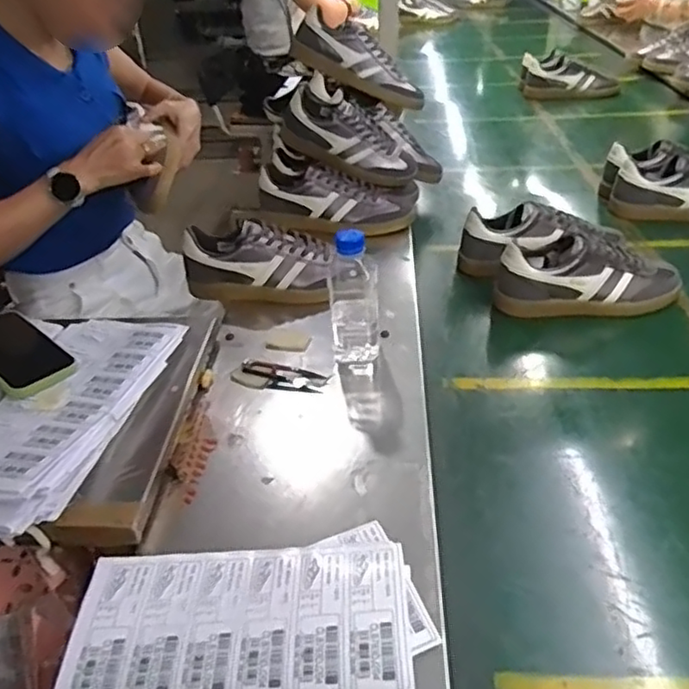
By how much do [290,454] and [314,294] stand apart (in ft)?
0.95

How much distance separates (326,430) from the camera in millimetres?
686

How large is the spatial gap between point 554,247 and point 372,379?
0.34 meters

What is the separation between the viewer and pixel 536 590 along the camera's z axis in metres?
0.55

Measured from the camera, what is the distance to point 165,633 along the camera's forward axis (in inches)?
19.50

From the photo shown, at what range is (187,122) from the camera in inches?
40.99

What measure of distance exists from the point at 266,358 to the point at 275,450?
0.15 meters

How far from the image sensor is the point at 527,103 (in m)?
1.66

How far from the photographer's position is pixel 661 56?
173.1 cm

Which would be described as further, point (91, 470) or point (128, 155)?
point (128, 155)

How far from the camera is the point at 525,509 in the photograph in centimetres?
61.4

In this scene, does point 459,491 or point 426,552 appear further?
point 459,491

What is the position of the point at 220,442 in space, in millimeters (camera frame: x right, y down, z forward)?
(-129, 101, 670)

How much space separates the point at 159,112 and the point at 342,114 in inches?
11.61

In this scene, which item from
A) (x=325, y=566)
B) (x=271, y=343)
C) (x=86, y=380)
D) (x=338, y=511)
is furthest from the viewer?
(x=271, y=343)

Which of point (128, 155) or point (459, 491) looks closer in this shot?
point (459, 491)

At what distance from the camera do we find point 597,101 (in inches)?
67.16

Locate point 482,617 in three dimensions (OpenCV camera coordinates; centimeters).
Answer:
(11.3, 22.2, 53.2)

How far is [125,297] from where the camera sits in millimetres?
1034

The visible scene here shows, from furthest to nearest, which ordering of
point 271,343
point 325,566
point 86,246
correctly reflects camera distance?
point 86,246 > point 271,343 > point 325,566

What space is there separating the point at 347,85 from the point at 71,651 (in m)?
0.98

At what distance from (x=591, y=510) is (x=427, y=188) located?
80.4 centimetres

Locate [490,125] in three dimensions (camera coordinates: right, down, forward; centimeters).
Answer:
(37.6, -56.6, 158.4)
